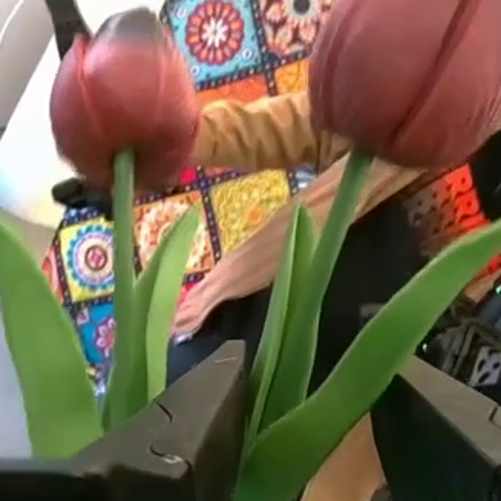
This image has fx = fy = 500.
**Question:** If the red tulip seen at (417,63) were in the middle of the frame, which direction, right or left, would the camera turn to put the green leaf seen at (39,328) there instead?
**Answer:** left

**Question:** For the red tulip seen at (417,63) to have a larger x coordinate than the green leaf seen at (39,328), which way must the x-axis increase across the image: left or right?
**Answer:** right

